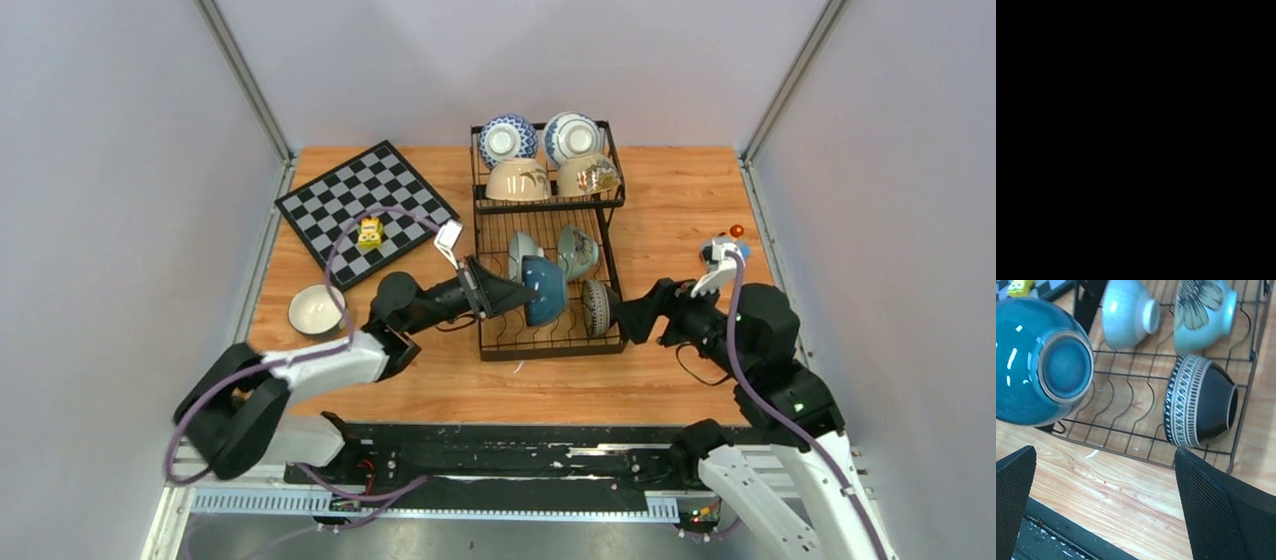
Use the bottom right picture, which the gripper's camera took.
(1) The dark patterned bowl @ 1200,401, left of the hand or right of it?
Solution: right
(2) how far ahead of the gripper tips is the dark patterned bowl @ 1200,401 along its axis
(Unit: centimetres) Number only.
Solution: 11.4
